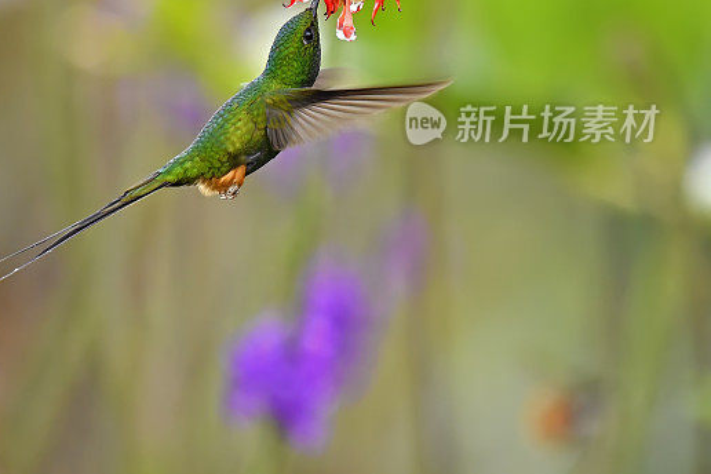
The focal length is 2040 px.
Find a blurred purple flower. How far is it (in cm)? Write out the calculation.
Position in the image: (303, 357)
Endpoints: (247, 420), (358, 276)
Span in the image = sqrt((358 - 247)^2 + (420 - 276)^2) = 182 px
Real span: about 5.6 cm
Depth = focal length * real span / span in the image = 2040 * 5.6 / 182 = 62.8 cm
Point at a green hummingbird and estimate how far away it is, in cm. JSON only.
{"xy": [226, 141], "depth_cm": 44.4}
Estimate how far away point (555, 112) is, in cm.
57.1
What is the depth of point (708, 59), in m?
0.593
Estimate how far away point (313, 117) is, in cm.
43.7
